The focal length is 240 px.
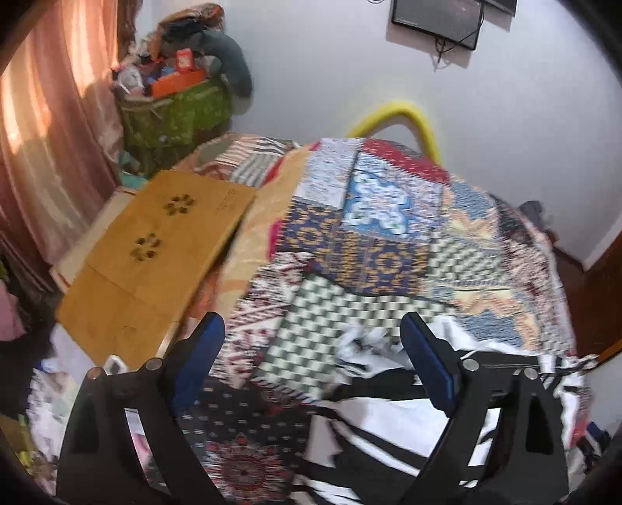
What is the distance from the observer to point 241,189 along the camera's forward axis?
0.551m

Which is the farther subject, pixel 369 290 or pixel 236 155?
pixel 236 155

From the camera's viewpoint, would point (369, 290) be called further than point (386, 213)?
No

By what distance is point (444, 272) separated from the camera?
15.33 inches

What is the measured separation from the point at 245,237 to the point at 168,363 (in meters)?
0.389

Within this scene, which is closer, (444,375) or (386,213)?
(444,375)

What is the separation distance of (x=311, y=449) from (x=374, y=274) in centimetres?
30.3

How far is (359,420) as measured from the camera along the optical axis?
212 mm

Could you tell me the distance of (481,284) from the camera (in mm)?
352

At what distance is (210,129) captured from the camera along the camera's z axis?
111.5cm

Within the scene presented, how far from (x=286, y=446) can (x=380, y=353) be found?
0.582 feet

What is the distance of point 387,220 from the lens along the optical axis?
0.445 metres

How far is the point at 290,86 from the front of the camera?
107.9 cm

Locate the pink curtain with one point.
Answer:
[47,128]

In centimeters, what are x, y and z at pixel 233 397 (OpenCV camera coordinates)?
(-9.2, 17.1, 22.9)

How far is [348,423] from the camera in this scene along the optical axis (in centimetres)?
21.1

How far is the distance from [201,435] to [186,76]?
1305mm

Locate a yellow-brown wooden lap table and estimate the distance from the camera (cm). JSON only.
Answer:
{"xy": [156, 256], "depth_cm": 40.8}

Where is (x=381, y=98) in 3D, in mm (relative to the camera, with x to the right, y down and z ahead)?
(356, -778, 1004)

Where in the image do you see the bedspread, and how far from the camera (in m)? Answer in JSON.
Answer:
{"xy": [369, 241], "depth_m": 0.440}
